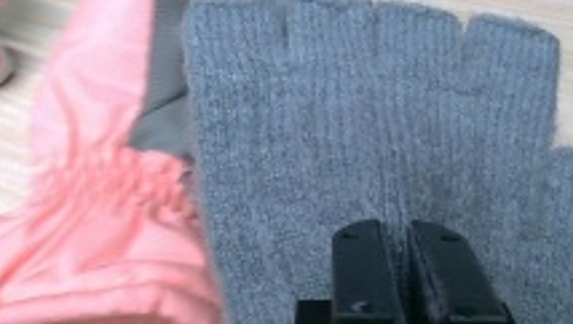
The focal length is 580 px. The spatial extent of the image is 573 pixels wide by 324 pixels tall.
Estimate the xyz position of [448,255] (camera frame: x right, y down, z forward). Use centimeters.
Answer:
(2.5, 1.4, 8.7)

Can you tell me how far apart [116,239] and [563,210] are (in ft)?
0.384

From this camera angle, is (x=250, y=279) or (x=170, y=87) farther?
(x=170, y=87)

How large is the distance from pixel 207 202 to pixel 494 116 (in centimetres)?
7.3

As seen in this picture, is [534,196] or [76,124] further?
[76,124]

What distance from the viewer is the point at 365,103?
0.147 m

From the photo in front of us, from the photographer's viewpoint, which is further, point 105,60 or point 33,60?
point 33,60

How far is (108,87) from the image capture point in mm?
207

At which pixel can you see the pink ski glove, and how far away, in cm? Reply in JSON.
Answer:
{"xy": [103, 253], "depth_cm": 16.2}

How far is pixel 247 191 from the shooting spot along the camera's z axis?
0.138 meters

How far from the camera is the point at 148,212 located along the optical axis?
0.575 feet

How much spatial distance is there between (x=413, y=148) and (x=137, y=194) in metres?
0.088

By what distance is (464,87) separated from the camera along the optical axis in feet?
0.488

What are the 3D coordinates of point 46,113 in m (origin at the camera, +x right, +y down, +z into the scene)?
(-0.080, -0.016, 0.206)

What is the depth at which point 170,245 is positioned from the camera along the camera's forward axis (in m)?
0.164

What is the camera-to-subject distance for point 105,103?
0.203m

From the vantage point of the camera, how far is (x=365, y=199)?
134 mm

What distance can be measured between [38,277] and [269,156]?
7.5 cm
